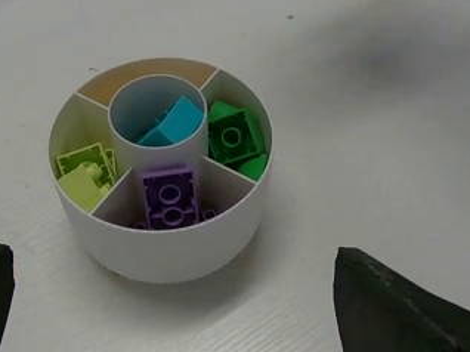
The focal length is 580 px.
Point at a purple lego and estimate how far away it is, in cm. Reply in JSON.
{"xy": [167, 190], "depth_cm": 36.2}
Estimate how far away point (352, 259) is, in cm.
13.2
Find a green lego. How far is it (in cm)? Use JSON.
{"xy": [237, 141], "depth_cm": 39.6}
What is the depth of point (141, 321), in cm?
40.8
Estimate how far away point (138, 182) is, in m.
0.372
